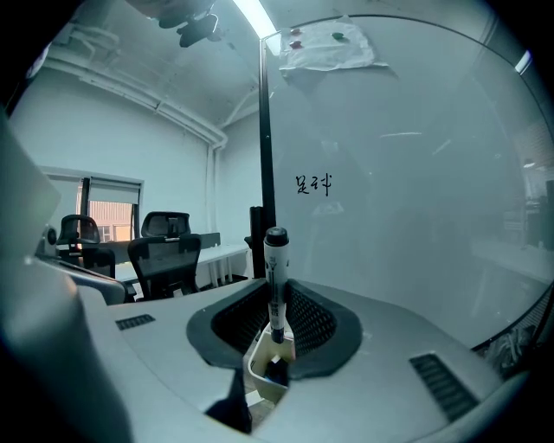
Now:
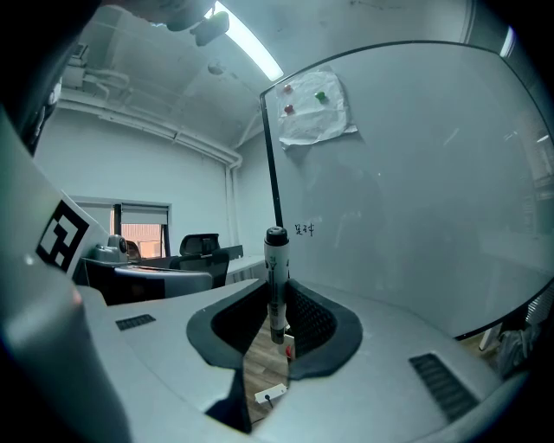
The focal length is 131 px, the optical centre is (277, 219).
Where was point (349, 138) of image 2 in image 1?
[377, 70]
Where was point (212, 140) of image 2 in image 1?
[197, 115]
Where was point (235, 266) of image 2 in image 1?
[211, 254]
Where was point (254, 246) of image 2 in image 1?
[231, 234]
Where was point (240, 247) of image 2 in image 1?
[217, 234]
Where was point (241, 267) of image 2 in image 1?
[217, 256]
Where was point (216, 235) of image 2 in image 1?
[187, 216]
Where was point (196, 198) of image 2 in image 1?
[173, 177]
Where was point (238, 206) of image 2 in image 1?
[218, 190]
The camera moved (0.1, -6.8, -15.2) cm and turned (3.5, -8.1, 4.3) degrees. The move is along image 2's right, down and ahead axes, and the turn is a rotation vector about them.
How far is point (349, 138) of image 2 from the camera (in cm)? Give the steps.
Same point in image 1: (377, 70)
Lens distortion: too large to triangulate
Estimated depth ~ 25.2 cm
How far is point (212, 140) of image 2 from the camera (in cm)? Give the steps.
Same point in image 1: (197, 115)
Lens distortion: too large to triangulate
Estimated depth ~ 209.8 cm
